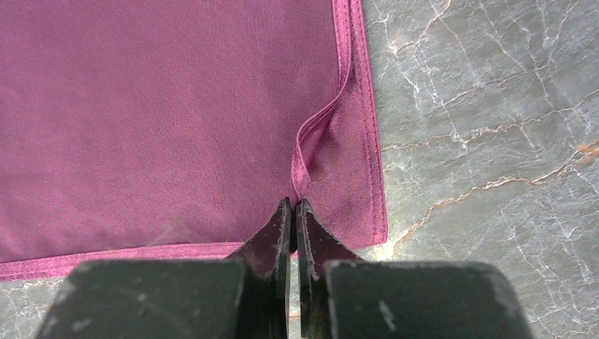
Could you estimate how far the spot at pixel (272, 249) is from the camera, in millimetres?
Answer: It's 85 millimetres away.
Could you estimate how far the spot at pixel (150, 155) is from the camera, in millimetres?
Answer: It's 175 millimetres away.
Could you estimate how far the spot at pixel (15, 83) is from the camera, in millimetres?
Answer: It's 177 millimetres away.
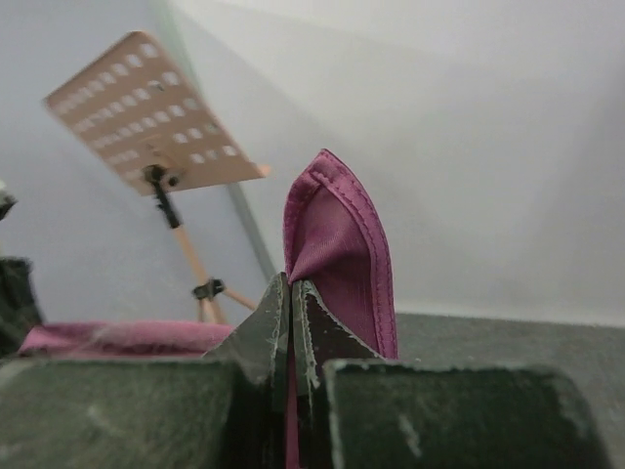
Could you estimate how far the spot at pixel (118, 203) is from the camera, in millimetres?
Answer: It's 942 millimetres away.
Could you estimate how far the spot at pixel (26, 237) is from the camera, in millimetres?
Answer: It's 801 millimetres away.
Could you estimate how far the spot at pixel (565, 306) is from the camera, in millimetres?
Answer: It's 799 millimetres away.
